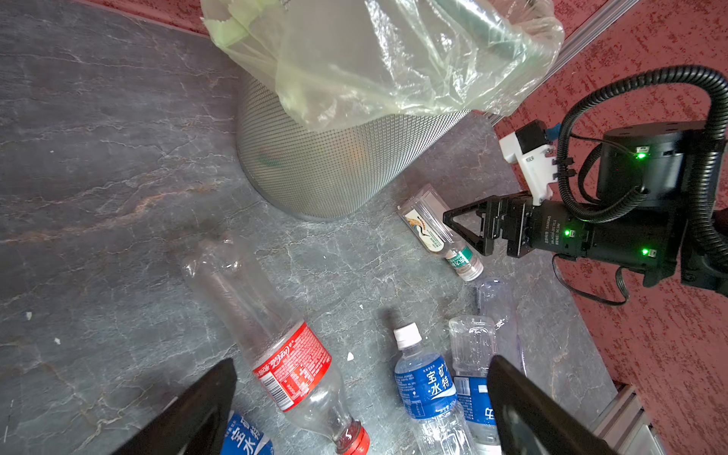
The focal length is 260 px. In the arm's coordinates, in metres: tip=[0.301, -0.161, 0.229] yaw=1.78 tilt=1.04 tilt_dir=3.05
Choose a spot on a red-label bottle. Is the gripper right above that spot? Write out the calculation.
Red-label bottle: at (291, 366)
Where the gripper would land: (272, 375)
Offset right in the image ≈ 0.014 m
Offset up in the image ≈ 0.006 m
Image right, in the arm's axes = (cos(yaw), sin(yaw)) = (cos(1.78), sin(1.78)) = (-0.208, 0.978)
Image up, in the arm's axes = (-sin(yaw), cos(yaw)) = (-0.978, -0.208)
Move = offset right × image right + offset up × image up = 0.014 × (-0.208, 0.978) + 0.006 × (-0.978, -0.208) = (-0.009, 0.012) m
Goal = tip + move = (0.301, -0.161) + (-0.009, 0.012) = (0.292, -0.149) m
Length of the move = √((-0.009)² + 0.012²) = 0.015 m
Lined up (within 0.02 m)? 0.015 < 0.02, so yes
